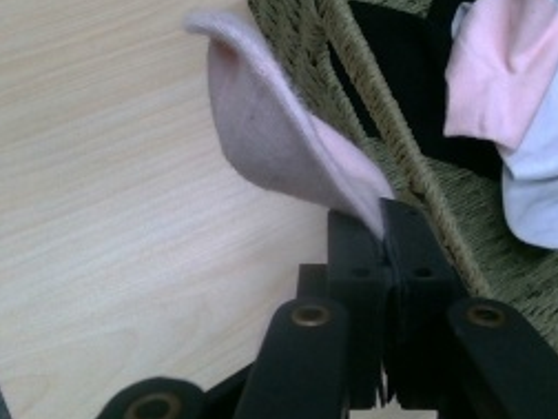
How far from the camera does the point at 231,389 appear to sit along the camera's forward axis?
69 mm

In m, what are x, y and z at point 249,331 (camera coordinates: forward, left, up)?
(0.280, 0.017, -0.070)

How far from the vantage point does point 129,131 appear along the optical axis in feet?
0.973

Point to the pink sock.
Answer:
[284, 136]

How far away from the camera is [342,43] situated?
0.647ft

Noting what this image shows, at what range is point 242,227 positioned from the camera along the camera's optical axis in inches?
11.42

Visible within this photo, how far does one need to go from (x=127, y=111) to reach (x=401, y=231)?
242mm

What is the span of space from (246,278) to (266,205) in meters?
0.045

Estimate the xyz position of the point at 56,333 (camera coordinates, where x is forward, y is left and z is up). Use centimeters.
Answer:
(27.4, 12.1, -6.8)

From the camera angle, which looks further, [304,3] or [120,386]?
[120,386]

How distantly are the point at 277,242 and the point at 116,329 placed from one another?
0.102m

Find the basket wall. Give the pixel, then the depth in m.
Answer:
(355, 76), 0.197 m

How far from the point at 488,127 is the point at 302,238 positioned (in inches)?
4.86

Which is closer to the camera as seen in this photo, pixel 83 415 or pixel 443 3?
pixel 83 415

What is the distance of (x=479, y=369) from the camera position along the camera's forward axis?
5.9cm

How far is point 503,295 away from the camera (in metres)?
0.286

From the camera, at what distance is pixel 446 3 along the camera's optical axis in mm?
307

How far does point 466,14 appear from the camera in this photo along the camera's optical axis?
10.62 inches

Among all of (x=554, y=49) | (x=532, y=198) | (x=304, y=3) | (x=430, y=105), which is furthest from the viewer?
(x=430, y=105)
